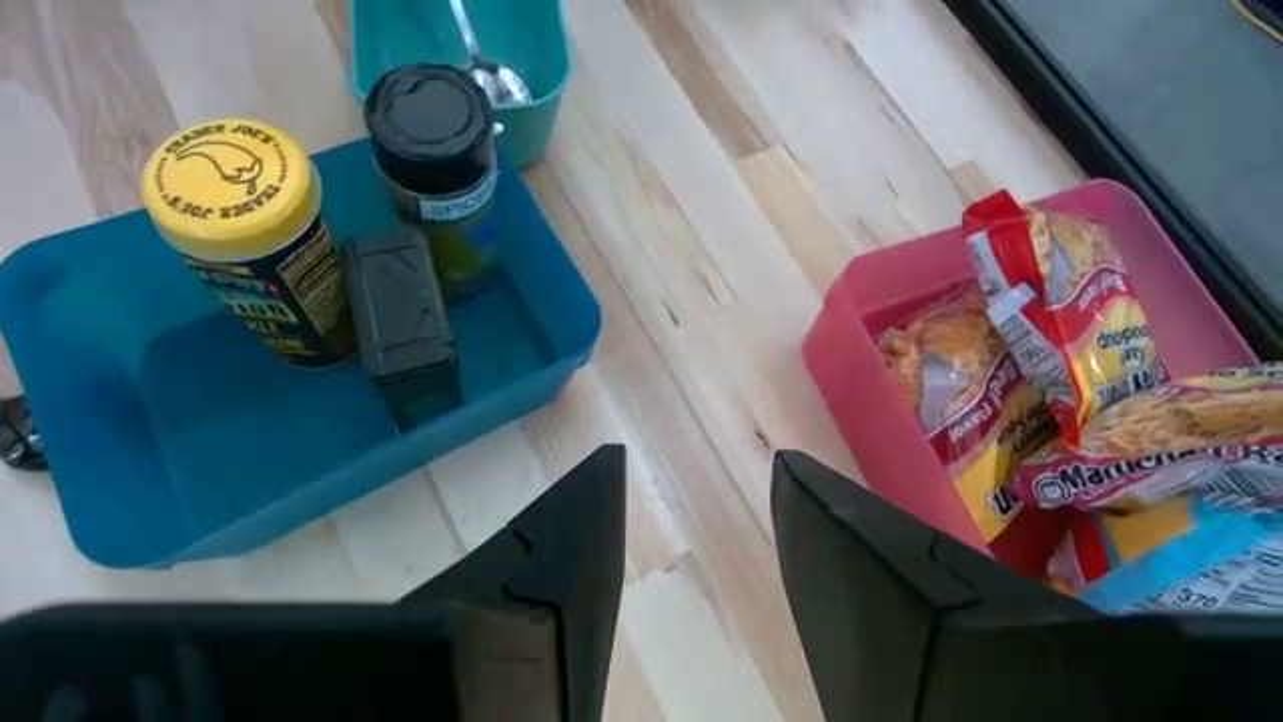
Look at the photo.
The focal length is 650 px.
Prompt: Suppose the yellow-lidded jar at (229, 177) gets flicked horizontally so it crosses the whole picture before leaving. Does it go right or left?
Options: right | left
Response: right

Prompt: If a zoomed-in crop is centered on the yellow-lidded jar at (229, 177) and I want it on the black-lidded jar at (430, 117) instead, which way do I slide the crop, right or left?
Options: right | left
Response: right

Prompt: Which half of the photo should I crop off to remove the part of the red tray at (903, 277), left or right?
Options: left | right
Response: right

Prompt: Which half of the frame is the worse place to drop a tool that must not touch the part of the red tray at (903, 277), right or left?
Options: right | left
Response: right

